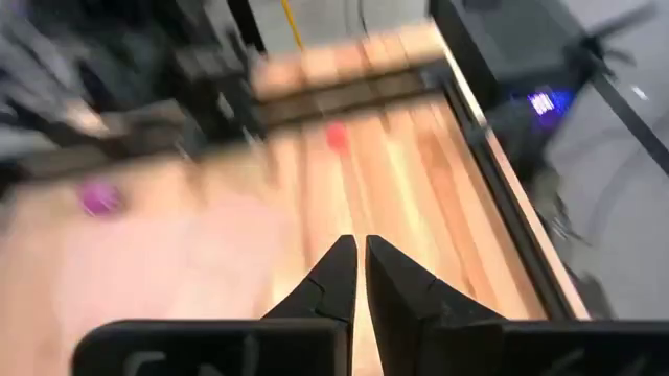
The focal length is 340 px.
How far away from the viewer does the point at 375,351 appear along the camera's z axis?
360 mm

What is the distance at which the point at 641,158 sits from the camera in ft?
4.329

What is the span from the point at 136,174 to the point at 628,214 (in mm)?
1542

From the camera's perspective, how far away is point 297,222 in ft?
1.473

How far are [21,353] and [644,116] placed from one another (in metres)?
1.999

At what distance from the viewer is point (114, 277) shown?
44.0cm

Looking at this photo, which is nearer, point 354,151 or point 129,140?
point 354,151

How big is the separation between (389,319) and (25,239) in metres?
0.627

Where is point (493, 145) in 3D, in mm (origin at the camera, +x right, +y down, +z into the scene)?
(213, -60, 449)

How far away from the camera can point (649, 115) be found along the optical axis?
1389 mm

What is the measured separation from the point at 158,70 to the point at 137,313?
0.300 metres

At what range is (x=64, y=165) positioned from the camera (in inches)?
21.51

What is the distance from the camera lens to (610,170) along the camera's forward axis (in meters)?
1.307

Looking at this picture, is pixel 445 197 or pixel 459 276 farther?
pixel 445 197

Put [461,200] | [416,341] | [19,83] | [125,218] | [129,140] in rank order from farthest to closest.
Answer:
[129,140], [125,218], [461,200], [19,83], [416,341]

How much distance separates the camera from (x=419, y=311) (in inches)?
2.58

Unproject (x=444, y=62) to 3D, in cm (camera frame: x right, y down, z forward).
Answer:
(18.1, -21.0, 54.9)

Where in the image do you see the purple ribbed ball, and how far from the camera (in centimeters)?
(99, 196), 47.8 centimeters
